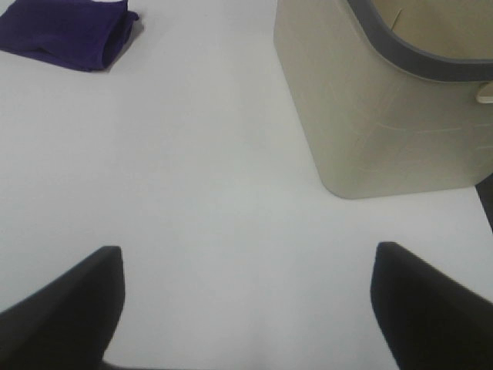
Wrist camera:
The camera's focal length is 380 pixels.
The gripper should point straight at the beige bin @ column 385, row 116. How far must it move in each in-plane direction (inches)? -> Roughly 4.5in right and 0.2in up.
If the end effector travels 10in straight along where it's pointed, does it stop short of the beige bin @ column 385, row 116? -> no
